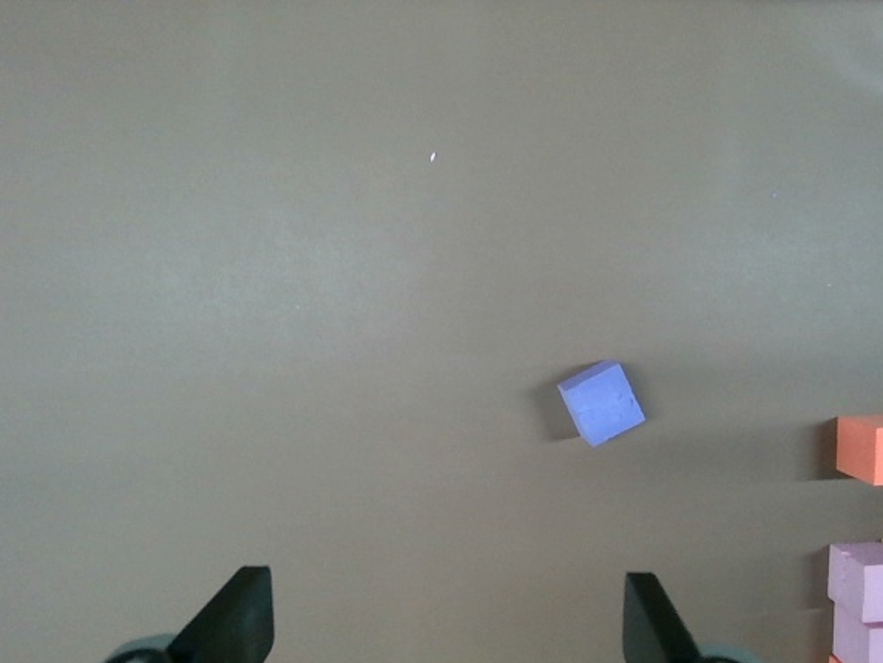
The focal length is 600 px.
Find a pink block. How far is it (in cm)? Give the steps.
Pixel: (874, 580)
Edges: (874, 543), (874, 622)
Size in pixels = 622 - 543 = 79 px
Physical size ≈ 8.2 cm
Distance = focal length · physical size / size in pixels = 600 · 8.2 / 79 = 62.3 cm
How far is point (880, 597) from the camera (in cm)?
61.1
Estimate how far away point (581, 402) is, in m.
0.580
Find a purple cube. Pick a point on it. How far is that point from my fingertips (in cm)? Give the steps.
Where the fingertips would meet: pixel (449, 604), depth ≈ 16.4 cm
Purple cube: pixel (599, 397), depth ≈ 58.0 cm
Forward = object depth - fingertip depth = 58.0 - 16.4 = 41.6 cm
Right of the fingertips ≈ 12.0 cm
Down from the fingertips ≈ -4.3 cm
Distance = √(forward² + right² + down²) = √(41.6² + 12.0² + (-4.3)²) = 43.5 cm
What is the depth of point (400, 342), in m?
0.630
